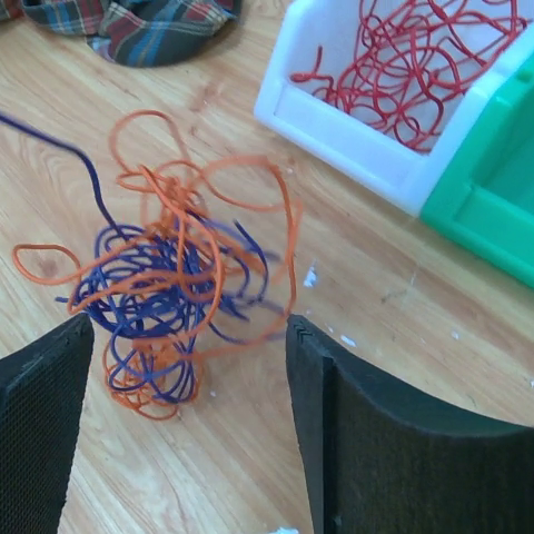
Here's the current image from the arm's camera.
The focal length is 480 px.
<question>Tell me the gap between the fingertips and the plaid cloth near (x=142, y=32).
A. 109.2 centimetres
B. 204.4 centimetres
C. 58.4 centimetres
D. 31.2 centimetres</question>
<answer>D</answer>
